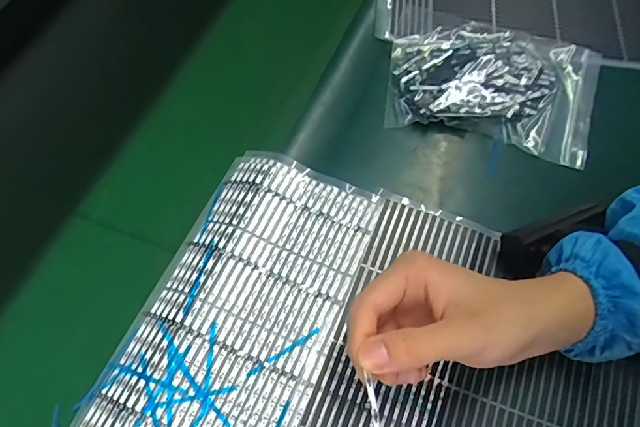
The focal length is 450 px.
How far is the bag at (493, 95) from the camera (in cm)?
40.8
